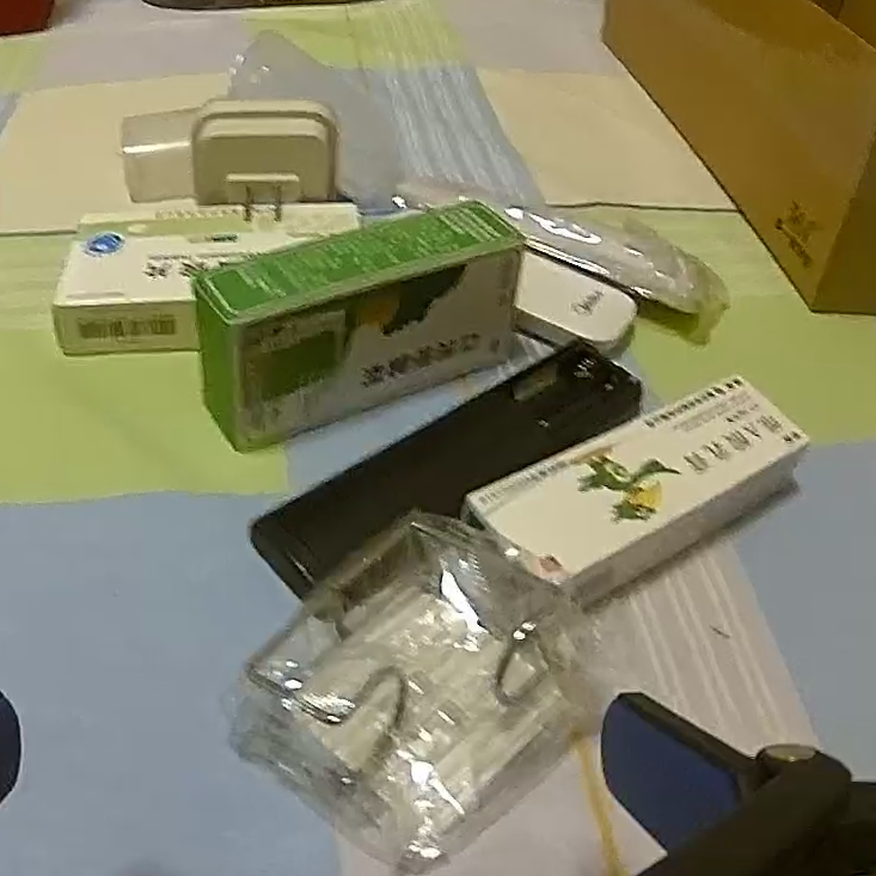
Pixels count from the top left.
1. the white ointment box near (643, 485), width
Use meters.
0.04 m
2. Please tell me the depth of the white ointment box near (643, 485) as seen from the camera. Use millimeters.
256 mm
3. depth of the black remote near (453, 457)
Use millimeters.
284 mm
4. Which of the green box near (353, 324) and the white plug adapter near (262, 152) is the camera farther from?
the white plug adapter
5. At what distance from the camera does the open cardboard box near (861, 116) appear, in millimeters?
298 mm
